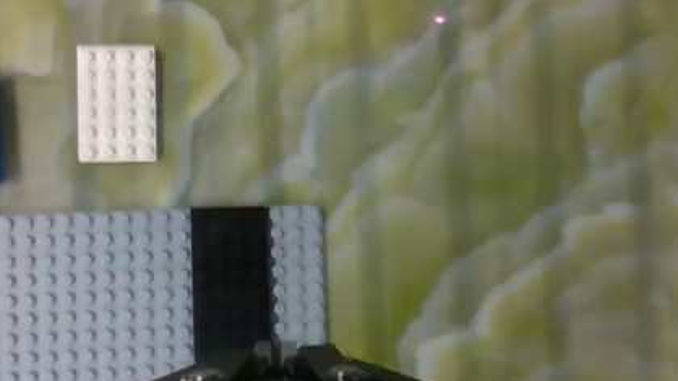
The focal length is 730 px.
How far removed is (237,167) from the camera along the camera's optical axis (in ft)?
0.97

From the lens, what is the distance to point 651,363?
11.96 inches

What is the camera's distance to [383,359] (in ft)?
0.99

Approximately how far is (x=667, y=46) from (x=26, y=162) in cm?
26.1

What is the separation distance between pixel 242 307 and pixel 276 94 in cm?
8.7

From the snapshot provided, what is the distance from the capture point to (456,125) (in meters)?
0.30

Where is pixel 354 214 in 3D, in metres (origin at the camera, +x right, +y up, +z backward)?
(0.006, -0.010, -0.298)

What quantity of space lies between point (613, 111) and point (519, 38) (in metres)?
0.05

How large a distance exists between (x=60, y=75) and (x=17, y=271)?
0.270 ft

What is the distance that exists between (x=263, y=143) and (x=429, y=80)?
71 millimetres

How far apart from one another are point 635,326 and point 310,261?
130mm

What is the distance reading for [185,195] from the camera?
297 millimetres

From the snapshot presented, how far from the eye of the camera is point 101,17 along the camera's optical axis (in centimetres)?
29.2

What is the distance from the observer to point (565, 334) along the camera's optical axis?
303 mm

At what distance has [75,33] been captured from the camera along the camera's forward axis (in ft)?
0.96

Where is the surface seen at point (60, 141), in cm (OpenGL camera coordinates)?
(-11.4, 2.0, -29.4)

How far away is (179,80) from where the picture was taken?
294 millimetres

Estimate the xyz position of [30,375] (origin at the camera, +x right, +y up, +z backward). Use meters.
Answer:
(-0.126, -0.075, -0.296)
